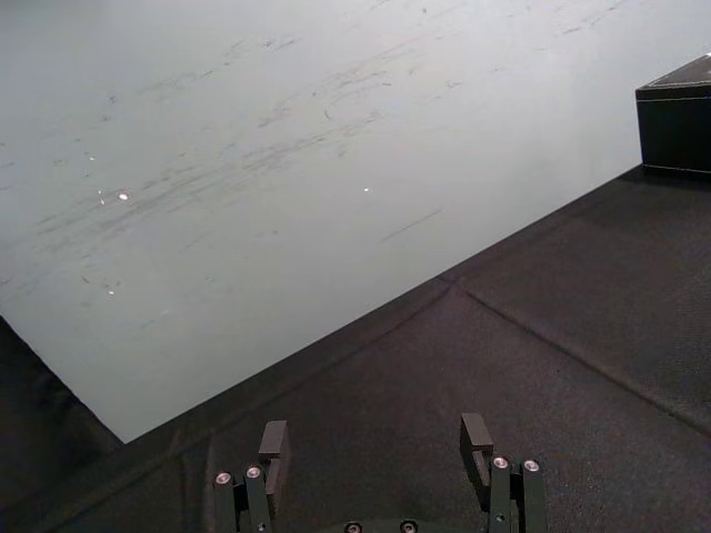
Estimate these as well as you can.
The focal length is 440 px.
<question>Give the 3D distance separating the surface at [628, 317] and the surface at [667, 375]. Tell me briefly.</question>
<answer>Somewhere around 0.081 metres.</answer>
<question>Less than 0.2 metres from the camera: is that where the surface at [628, 317] is? Return a boolean.</question>
<answer>false</answer>
<question>How do the surface at [440, 464] and the surface at [88, 332] compare, which is closer to the camera? Answer in a sentence.</question>
<answer>That would be the surface at [440, 464].</answer>
<question>i need the depth for the surface at [511, 244]
Tell me briefly.</question>
<answer>Somewhere near 0.586 metres.</answer>
<question>How much further away from here is the surface at [180, 93] than the surface at [451, 505]? Answer in a sentence.</question>
<answer>The surface at [180, 93] is 0.284 metres farther back.</answer>
<question>please estimate depth for the surface at [667, 375]
Answer in a sentence.</question>
<answer>That's 0.302 metres.</answer>
